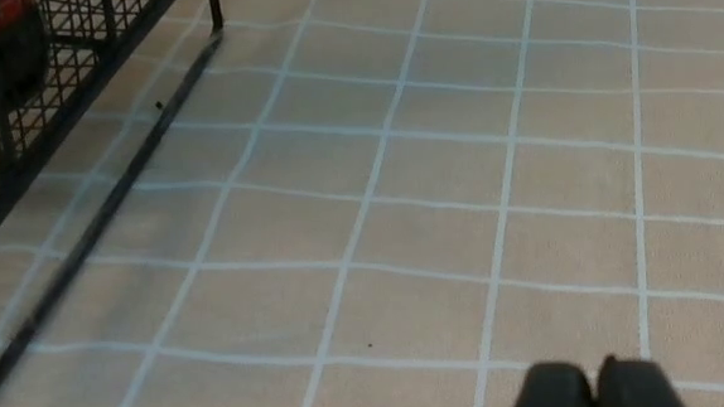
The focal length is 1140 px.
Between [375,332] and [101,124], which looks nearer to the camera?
[375,332]

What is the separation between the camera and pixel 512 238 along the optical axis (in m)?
0.41

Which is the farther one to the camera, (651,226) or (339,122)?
(339,122)

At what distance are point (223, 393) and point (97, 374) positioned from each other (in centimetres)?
4.0

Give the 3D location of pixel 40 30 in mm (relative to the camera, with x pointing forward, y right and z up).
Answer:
(430, -112, 62)

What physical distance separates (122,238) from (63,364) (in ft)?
0.20

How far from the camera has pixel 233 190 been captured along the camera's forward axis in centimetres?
44.1

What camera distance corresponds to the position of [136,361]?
1.225 feet

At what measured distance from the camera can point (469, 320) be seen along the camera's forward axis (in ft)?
1.24

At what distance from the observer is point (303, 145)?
1.517 ft

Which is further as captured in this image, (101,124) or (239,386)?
(101,124)

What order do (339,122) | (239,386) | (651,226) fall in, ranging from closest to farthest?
(239,386) < (651,226) < (339,122)

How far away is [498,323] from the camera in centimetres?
37.6

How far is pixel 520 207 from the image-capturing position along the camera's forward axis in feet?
1.39

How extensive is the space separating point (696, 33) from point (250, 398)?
0.29 metres

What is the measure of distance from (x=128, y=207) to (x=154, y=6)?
9.5 cm

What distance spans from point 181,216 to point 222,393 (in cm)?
9.1

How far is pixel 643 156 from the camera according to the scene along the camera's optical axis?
1.462 feet

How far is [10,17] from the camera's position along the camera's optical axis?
0.40 m

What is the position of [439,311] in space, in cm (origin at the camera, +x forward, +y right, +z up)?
(38.3, 2.6, -3.6)

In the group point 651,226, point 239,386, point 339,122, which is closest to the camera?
point 239,386

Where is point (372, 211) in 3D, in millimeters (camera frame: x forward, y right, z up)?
(427, 4, -3)

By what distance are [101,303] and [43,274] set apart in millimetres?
26
